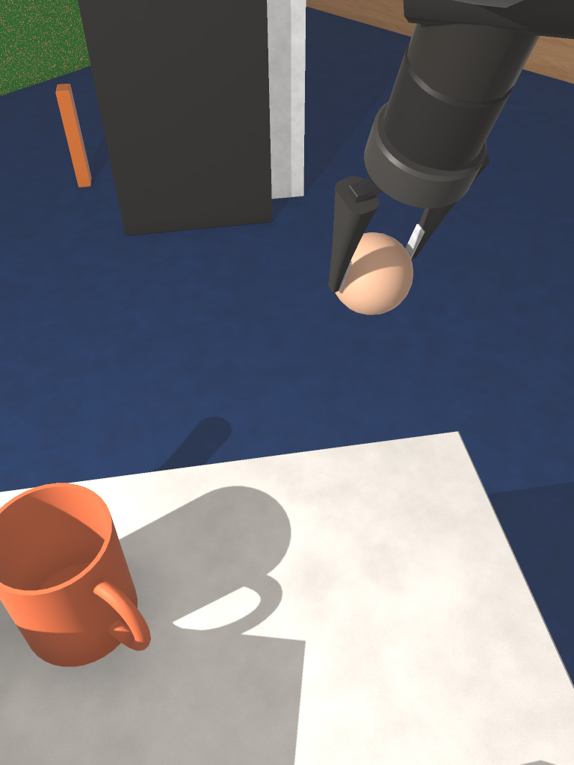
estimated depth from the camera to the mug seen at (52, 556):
50.1 cm
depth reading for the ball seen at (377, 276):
52.8 cm
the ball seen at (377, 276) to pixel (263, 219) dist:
178.9 cm
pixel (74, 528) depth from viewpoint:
48.8 cm
